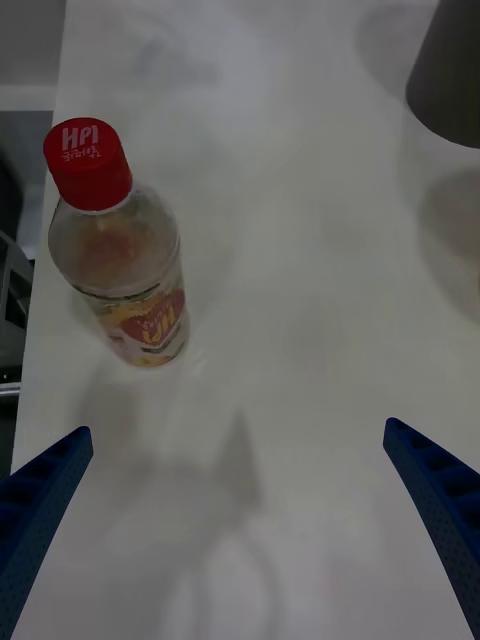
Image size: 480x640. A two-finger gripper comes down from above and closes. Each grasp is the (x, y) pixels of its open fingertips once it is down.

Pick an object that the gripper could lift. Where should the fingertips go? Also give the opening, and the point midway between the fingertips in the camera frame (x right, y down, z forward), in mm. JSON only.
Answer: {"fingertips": [[14, 195], [180, 211]], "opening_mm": 74, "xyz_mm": [-62, -54, 177]}

